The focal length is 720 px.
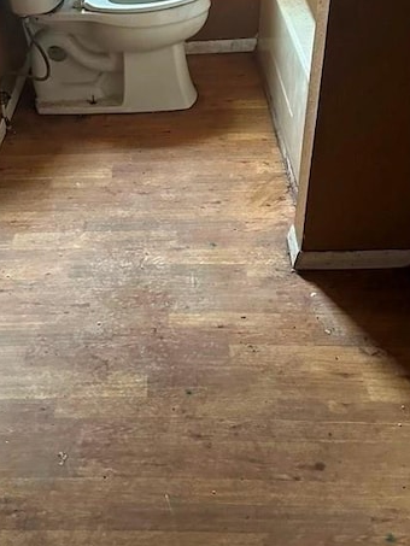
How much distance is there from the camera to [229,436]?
1.61m

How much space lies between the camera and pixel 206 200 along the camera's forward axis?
232 cm

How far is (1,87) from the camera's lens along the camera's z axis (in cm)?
265

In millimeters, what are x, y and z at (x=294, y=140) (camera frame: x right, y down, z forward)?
(291, -433, 2366)

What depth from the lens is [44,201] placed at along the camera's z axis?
2321mm

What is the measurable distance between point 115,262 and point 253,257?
40 cm

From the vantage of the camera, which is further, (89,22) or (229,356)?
(89,22)

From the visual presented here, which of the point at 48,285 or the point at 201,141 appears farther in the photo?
the point at 201,141

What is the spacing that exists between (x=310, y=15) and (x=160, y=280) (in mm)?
1230

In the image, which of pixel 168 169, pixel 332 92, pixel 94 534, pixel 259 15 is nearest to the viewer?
pixel 94 534

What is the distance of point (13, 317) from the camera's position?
6.20ft

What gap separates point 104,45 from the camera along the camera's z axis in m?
2.67

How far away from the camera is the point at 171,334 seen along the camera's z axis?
6.05 feet

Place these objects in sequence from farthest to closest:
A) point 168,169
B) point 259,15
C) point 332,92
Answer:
point 259,15 → point 168,169 → point 332,92

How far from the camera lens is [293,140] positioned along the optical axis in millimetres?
2385

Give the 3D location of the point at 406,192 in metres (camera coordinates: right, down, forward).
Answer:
(0.53, -0.21, 1.93)

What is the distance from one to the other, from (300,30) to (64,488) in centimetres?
172

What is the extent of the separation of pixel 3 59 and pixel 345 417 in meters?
1.87

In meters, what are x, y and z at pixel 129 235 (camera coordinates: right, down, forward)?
(-0.23, -0.11, 2.17)

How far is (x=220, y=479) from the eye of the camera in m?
1.52

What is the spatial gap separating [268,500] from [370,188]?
86cm

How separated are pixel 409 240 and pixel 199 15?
1223mm

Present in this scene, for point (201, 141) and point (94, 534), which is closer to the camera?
point (94, 534)
